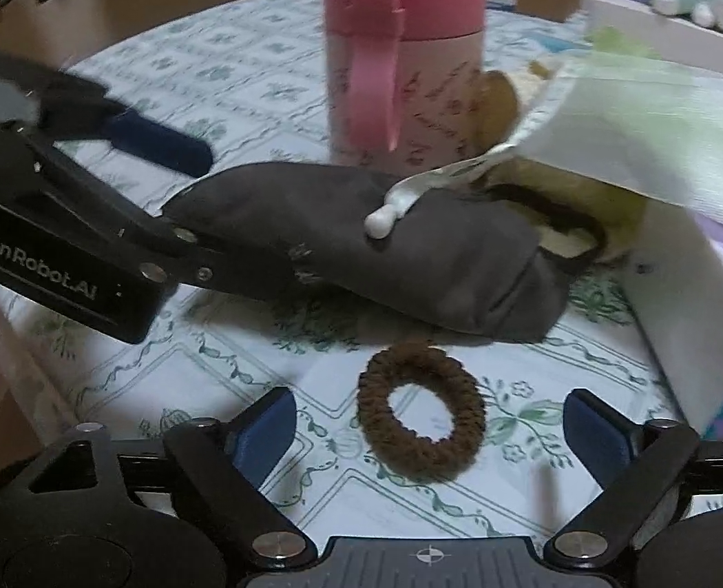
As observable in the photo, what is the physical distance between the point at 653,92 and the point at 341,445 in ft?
0.642

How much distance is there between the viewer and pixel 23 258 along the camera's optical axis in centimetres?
9.9

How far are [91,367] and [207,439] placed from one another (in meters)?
0.164

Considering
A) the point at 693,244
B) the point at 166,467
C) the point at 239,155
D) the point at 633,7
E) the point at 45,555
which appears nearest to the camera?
the point at 45,555

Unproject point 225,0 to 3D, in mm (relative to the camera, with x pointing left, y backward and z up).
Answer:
(470, -1445, 936)

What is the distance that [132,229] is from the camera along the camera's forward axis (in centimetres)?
12.5

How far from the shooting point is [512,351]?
21.0 centimetres

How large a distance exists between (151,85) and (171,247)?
423mm

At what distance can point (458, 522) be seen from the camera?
16.2cm

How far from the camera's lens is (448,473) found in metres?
0.175

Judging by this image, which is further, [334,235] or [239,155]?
[239,155]

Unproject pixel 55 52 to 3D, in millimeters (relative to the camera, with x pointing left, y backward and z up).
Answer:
(872, -1132, 642)

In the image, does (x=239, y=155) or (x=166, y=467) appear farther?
(x=239, y=155)

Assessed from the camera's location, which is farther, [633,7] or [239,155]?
[633,7]

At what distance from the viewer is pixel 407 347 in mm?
202

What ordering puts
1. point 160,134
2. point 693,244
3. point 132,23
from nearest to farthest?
point 693,244 < point 160,134 < point 132,23

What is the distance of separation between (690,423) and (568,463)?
2.02 inches

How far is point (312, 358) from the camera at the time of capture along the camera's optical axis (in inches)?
8.62

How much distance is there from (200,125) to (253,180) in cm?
22.4

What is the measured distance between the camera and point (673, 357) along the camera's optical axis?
0.179 meters

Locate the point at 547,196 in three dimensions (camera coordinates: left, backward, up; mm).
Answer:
(-96, -253, 51)

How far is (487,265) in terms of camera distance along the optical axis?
200 mm

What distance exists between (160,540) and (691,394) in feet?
0.607
